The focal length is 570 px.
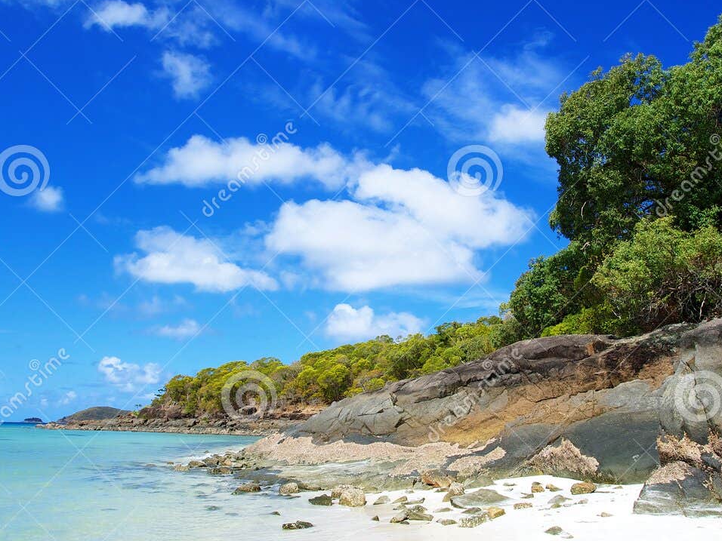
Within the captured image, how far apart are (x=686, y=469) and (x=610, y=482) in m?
2.71

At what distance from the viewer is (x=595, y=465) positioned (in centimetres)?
1504

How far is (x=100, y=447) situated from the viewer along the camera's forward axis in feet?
160

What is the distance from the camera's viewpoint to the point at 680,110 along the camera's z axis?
21.6 meters

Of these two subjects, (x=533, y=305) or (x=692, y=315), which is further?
(x=533, y=305)

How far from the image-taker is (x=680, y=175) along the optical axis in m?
22.8

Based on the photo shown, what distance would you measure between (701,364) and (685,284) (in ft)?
17.3

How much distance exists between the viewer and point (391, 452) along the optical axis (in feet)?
77.1

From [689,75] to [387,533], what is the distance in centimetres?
1991

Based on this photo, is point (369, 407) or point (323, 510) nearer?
point (323, 510)

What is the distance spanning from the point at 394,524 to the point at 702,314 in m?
13.8

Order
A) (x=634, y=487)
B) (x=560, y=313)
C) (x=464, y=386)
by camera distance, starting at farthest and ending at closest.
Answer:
(x=560, y=313) > (x=464, y=386) > (x=634, y=487)

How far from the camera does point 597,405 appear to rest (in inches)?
666

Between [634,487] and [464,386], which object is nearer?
[634,487]

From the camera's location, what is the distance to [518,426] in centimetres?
1870

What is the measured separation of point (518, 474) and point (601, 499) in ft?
13.3

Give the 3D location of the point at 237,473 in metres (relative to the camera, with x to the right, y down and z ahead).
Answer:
(-5.65, 9.36, 25.68)

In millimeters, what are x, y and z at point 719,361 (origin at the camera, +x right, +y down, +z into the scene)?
(9412, 2415, 14853)

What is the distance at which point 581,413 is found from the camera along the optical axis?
56.8 feet

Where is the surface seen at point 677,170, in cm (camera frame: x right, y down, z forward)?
(1249, -390, 2279)

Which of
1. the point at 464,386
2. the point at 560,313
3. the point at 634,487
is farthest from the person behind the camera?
the point at 560,313

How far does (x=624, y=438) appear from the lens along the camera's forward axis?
15129 mm

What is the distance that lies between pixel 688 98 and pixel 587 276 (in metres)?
9.35
